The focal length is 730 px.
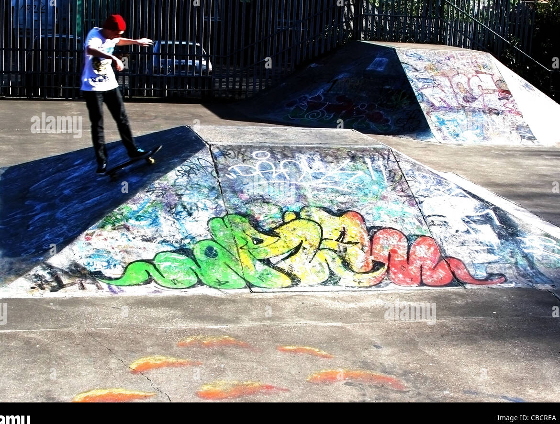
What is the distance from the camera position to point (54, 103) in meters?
17.8

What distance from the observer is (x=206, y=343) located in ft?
18.2

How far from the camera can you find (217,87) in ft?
64.4

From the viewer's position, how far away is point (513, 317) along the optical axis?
6.40 metres

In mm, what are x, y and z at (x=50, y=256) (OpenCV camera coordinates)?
(-2141, 417, 6739)

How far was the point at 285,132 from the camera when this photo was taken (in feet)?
30.7

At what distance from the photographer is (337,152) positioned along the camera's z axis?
8408mm

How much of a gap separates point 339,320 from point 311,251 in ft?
3.87

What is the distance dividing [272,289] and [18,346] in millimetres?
2361

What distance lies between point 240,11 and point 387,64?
9.58 metres

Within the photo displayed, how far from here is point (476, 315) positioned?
21.0 feet

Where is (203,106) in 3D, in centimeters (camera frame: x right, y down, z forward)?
(-197, -272, 1861)

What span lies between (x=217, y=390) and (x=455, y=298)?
2.90 metres

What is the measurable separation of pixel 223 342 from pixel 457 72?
12675 mm

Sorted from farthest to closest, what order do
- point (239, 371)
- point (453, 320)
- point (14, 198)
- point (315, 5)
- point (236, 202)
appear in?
point (315, 5), point (14, 198), point (236, 202), point (453, 320), point (239, 371)

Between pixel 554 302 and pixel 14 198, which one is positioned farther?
pixel 14 198

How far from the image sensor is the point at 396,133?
15.5 metres

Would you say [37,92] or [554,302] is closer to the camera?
[554,302]

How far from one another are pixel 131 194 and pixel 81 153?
289cm

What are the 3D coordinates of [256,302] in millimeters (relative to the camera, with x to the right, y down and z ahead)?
(-206, 805, 6457)

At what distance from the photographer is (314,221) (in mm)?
7510

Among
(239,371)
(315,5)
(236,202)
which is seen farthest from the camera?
(315,5)

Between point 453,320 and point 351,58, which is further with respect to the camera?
point 351,58
